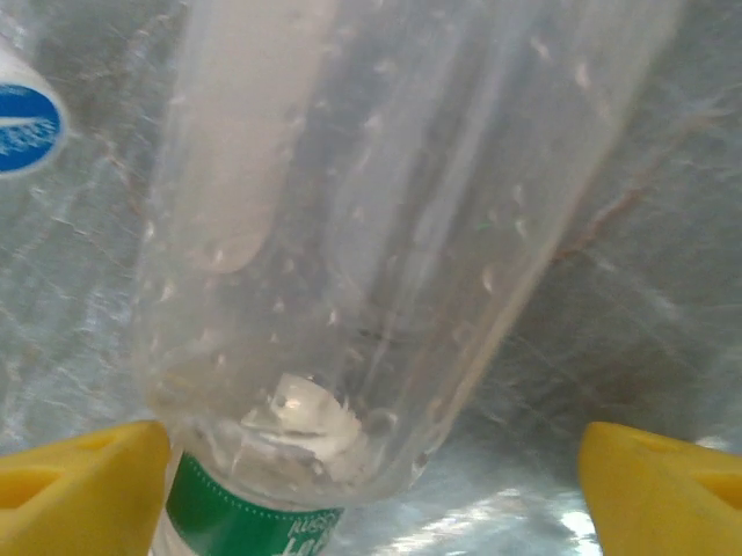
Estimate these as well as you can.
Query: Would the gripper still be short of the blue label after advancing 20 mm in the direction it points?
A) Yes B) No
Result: A
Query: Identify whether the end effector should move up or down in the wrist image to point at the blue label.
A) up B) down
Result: A
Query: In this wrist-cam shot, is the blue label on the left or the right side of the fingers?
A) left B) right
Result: A
